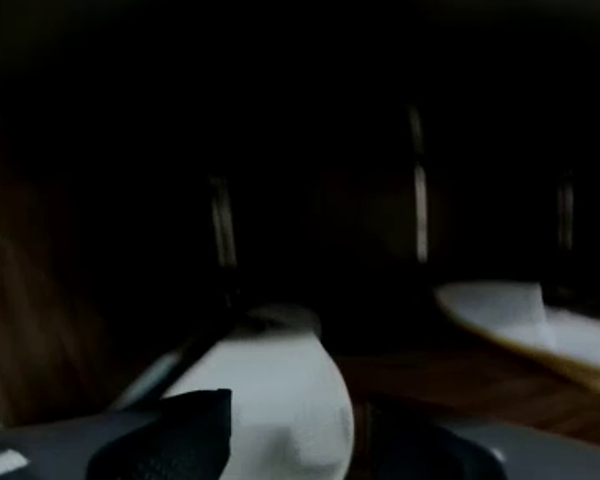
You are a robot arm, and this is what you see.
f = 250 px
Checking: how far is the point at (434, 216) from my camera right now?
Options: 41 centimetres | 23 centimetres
41 centimetres
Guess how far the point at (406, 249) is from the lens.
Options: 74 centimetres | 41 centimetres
41 centimetres
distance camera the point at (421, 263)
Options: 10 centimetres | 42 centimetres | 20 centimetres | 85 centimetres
42 centimetres
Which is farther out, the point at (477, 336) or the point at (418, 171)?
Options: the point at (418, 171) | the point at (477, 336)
the point at (418, 171)
